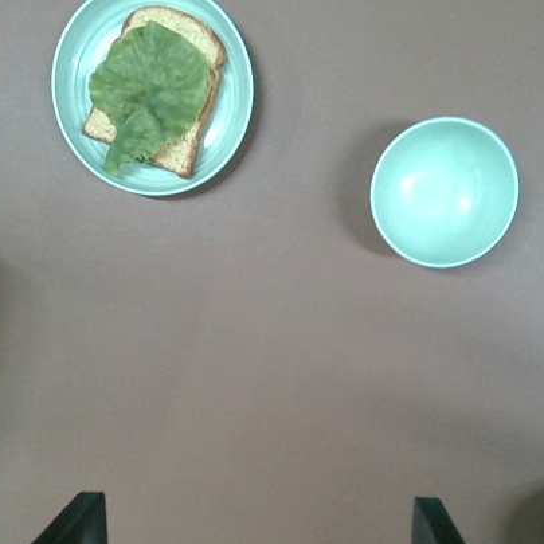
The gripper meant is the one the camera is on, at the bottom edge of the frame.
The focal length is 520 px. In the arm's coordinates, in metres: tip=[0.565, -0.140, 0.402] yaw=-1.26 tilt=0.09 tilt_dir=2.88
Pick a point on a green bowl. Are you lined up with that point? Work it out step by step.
Green bowl: at (445, 180)
Going straight down, the gripper lands at: (302, 324)
Offset right in the image ≈ 0.146 m
Offset up in the image ≈ 0.144 m
Image right, in the arm's axes = (cos(yaw), sin(yaw)) = (cos(-1.26), sin(-1.26)) = (0.306, -0.952)
Image up, in the arm's axes = (-sin(yaw), cos(yaw)) = (0.952, 0.306)
Move = offset right × image right + offset up × image up = 0.146 × (0.306, -0.952) + 0.144 × (0.952, 0.306) = (0.182, -0.095) m
Target = tip + move = (0.565, -0.140) + (0.182, -0.095) = (0.747, -0.235) m
Length of the move = √(0.182² + (-0.095)²) = 0.205 m
Lined up (within 0.02 m)? 0.205 ≥ 0.02, so no
